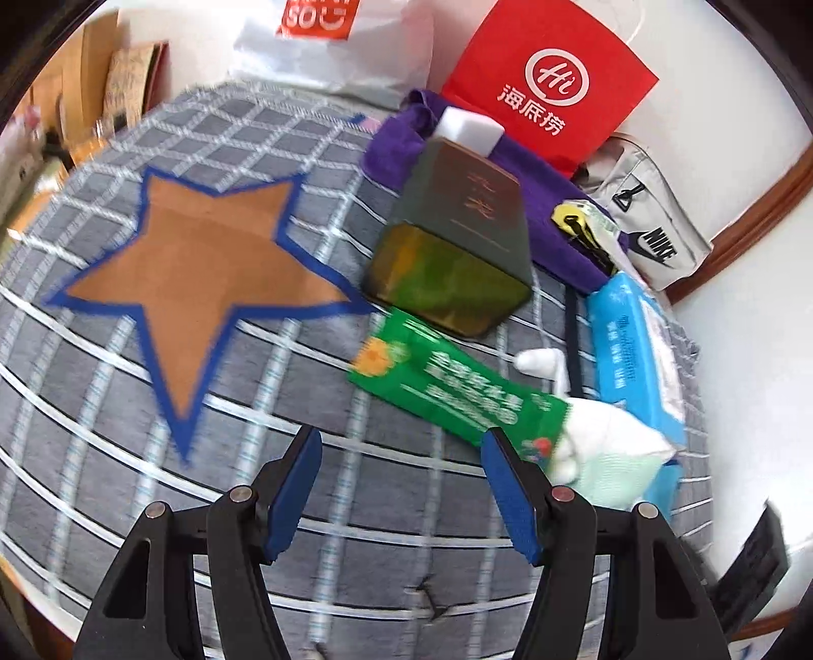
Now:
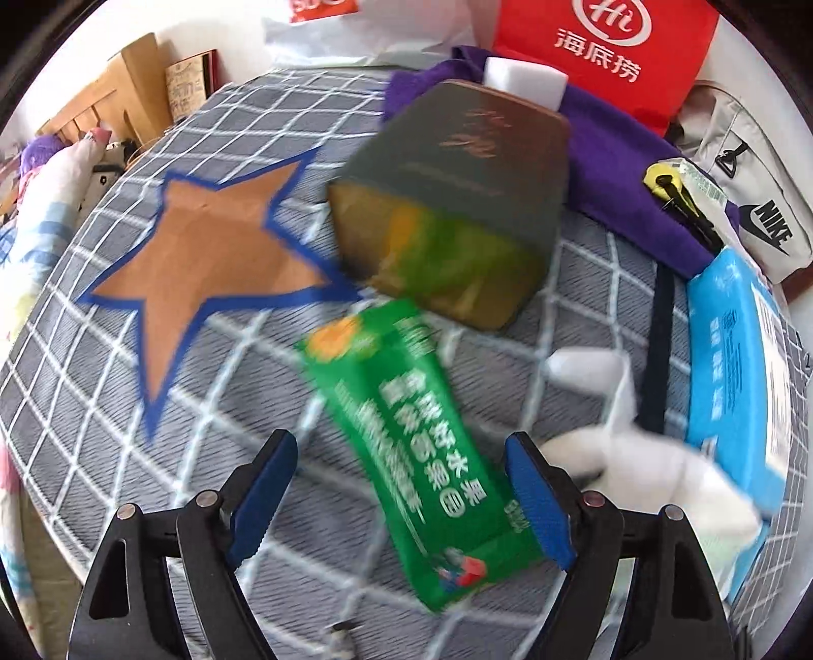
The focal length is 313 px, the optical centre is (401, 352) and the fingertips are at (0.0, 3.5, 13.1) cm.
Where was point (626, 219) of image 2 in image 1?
[551, 253]
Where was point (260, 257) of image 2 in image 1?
[282, 270]
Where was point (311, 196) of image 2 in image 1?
[315, 219]
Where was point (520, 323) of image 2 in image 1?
[489, 331]
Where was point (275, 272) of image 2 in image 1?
[299, 286]
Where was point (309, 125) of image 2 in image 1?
[289, 145]
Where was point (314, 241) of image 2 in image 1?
[329, 261]
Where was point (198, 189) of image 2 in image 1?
[194, 192]
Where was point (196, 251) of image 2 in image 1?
[207, 258]
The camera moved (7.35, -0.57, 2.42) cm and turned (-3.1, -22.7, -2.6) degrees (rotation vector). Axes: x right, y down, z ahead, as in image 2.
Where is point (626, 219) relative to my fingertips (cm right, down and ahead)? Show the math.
Match in image 1: (551, 253)
Lens distortion: too large to triangulate
Depth by eye ≈ 14.8 cm
Right of the camera ≈ 14.4 cm
Down from the camera ≈ -8.6 cm
Offset = (right, down, depth) − fingertips = (14.4, -8.6, 14.8) − (0.0, 3.5, 13.1) = (14.4, -12.1, 1.7) cm
Between the fingers? no
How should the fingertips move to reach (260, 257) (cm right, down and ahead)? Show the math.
Match in image 1: (282, 270)
Lens distortion: large, but it has little effect on this depth
With the camera's turn undone = (282, 270) rotated by (3.1, 22.7, 2.6) degrees = (414, 255)
Disparity in x = 414 − 260 = 154 px
Pixels from centre = 414 − 401 = 13 px
Depth = (focal length × move right − pixels from centre × move ahead) / disparity = (313 × 7.35 − 13 × 2.42) / 154 = (2300.55 − 31.46) / 154 = 2269.09 / 154 = 14.7 cm
Right of the camera ≈ -7.4 cm
Down from the camera ≈ -5.0 cm
Offset = (right, down, depth) − fingertips = (-7.4, -5.0, 14.7) − (0.0, 3.5, 13.1) = (-7.4, -8.5, 1.6) cm
Between the fingers? no
